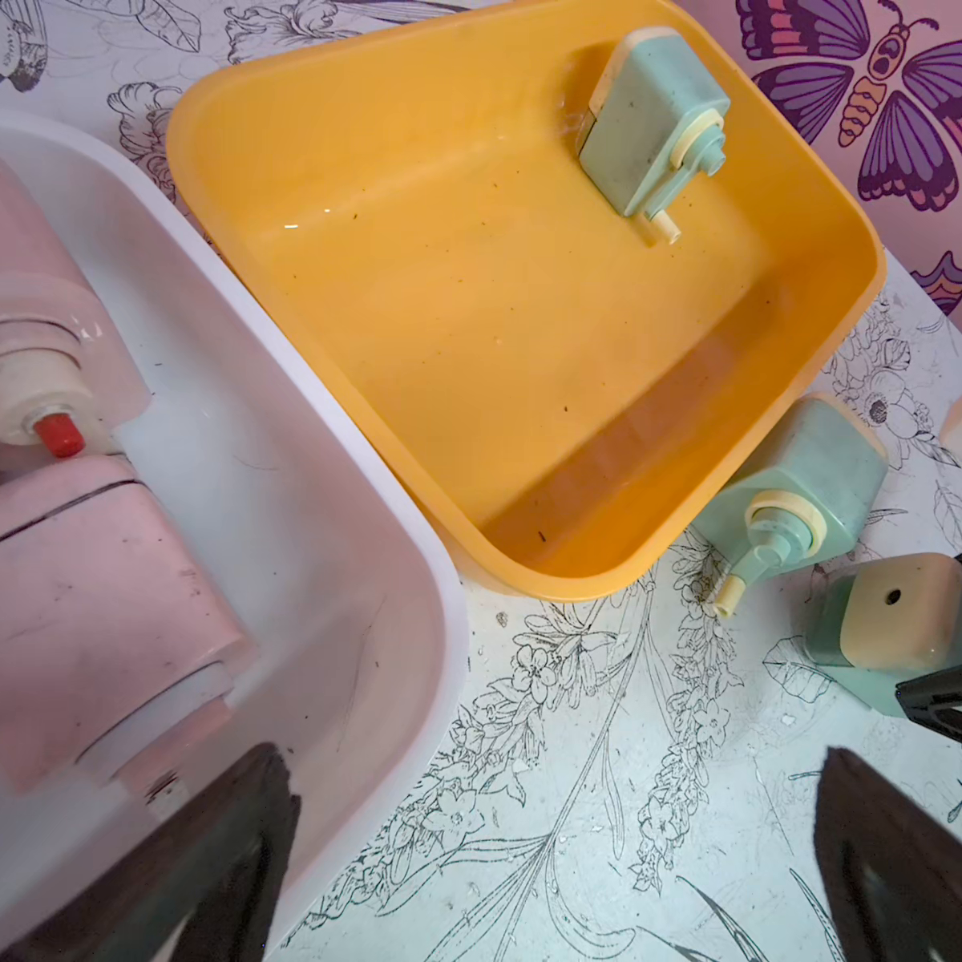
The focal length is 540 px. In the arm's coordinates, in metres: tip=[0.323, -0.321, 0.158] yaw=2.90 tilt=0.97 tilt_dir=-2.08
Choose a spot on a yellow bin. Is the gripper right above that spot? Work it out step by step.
Yellow bin: at (477, 332)
Where the gripper would land: (426, 761)
Error right in the image: about 0.006 m
Error up in the image: about 0.193 m
Image right, in the arm's axes = (cos(yaw), sin(yaw)) = (cos(2.90), sin(2.90)) = (-0.971, 0.239)
Image up, in the arm's axes = (-sin(yaw), cos(yaw)) = (-0.239, -0.971)
Move = error right * image right + error up * image up = 0.006 * (-0.971, 0.239) + 0.193 * (-0.239, -0.971) = (-0.052, -0.186) m
New position = tip + move = (0.323, -0.321) + (-0.052, -0.186) = (0.271, -0.507) m
Distance to move = sqrt((-0.052)^2 + (-0.186)^2) = 0.193 m
Lined up (within 0.02 m)? 0.193 >= 0.02, so no
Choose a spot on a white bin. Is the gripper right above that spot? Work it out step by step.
White bin: at (312, 518)
Where the gripper would land: (426, 761)
Error right in the image: about -0.057 m
Error up in the image: about 0.086 m
Image right, in the arm's axes = (cos(yaw), sin(yaw)) = (cos(2.90), sin(2.90)) = (-0.971, 0.239)
Image up, in the arm's axes = (-sin(yaw), cos(yaw)) = (-0.239, -0.971)
Move = error right * image right + error up * image up = -0.057 * (-0.971, 0.239) + 0.086 * (-0.239, -0.971) = (0.035, -0.097) m
New position = tip + move = (0.323, -0.321) + (0.035, -0.097) = (0.358, -0.418) m
Distance to move = sqrt(0.035^2 + (-0.097)^2) = 0.103 m
Lined up (within 0.02 m)? 0.103 >= 0.02, so no
